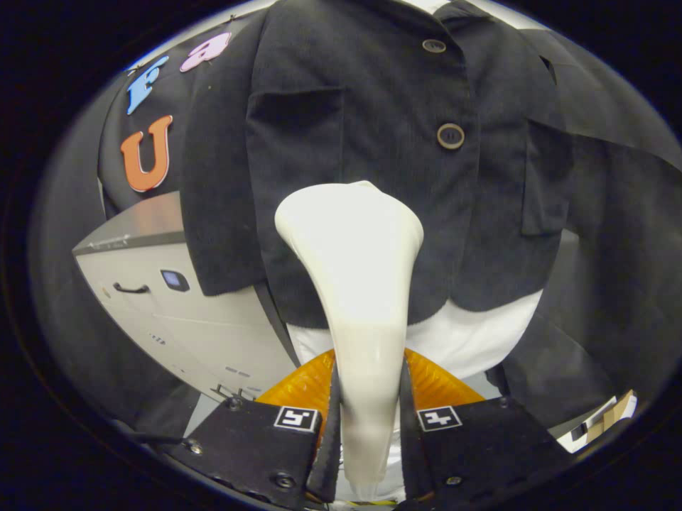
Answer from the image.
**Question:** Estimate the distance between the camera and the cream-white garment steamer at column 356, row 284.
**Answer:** Seen from the camera, the cream-white garment steamer at column 356, row 284 lies at a depth of 4.8 in.

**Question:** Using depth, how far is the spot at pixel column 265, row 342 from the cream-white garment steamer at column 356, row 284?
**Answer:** The spot at pixel column 265, row 342 and the cream-white garment steamer at column 356, row 284 are 10.6 in apart.

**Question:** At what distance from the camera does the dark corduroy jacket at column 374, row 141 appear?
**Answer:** The dark corduroy jacket at column 374, row 141 sits 6.3 in from the camera.

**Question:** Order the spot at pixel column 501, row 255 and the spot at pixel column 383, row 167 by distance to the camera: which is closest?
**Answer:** Between the spot at pixel column 501, row 255 and the spot at pixel column 383, row 167, the lens is nearest to the spot at pixel column 383, row 167.

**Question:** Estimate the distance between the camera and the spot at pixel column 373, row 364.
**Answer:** The spot at pixel column 373, row 364 appears at a camera distance of 4.2 in.

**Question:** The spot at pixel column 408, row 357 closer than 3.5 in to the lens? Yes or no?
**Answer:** No.

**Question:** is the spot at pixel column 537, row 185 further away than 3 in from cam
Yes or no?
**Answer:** Yes.

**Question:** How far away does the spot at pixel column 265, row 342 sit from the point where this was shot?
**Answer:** The spot at pixel column 265, row 342 sits 12.4 in from the camera.

